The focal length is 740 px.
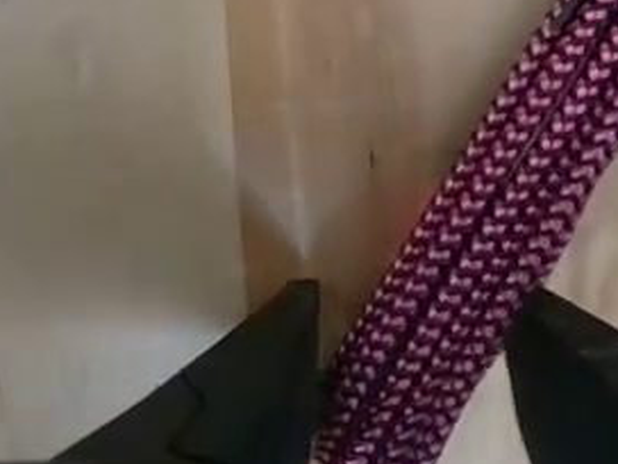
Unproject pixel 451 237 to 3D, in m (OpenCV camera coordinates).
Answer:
(0.019, 0.001, 0.098)

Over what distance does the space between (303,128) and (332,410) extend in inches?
1.62

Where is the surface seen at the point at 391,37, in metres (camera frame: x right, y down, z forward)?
(0.011, -0.026, 0.098)

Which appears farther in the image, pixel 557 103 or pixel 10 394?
pixel 10 394

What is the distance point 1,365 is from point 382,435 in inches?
2.37

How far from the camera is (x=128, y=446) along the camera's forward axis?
6.2cm

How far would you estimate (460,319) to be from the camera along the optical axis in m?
0.101

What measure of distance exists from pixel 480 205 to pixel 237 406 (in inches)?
1.77

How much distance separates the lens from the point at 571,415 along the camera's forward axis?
8.1 cm

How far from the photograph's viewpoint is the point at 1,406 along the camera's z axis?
12.2cm

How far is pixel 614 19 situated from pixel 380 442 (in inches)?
2.60

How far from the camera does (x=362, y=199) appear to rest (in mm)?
109

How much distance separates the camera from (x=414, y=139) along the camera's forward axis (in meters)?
0.107

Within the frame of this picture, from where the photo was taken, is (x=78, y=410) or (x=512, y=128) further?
(x=78, y=410)

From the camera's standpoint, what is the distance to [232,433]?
64mm

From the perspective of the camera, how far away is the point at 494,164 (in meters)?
0.095
